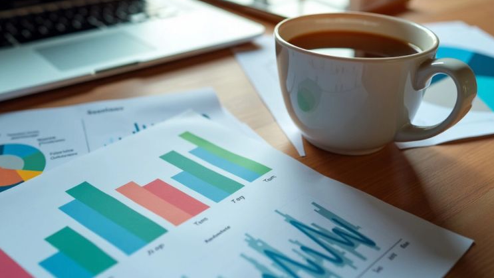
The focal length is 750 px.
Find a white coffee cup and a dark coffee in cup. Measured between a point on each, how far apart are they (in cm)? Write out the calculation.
White coffee cup: at (364, 84), depth ≈ 44.9 cm
Dark coffee in cup: at (354, 44), depth ≈ 51.2 cm
Offset in the image plane ≈ 3.0 cm
Depth offset = 51.2 − 44.9 = 6.3 cm
Straight-line distance = √(offset in the image plane² + depth offset²) = √(3.0² + 6.3²) = 7.0 cm
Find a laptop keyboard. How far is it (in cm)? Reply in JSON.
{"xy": [33, 27], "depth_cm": 66.2}
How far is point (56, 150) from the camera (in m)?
0.50
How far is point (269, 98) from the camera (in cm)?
57.1
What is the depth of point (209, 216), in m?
0.43
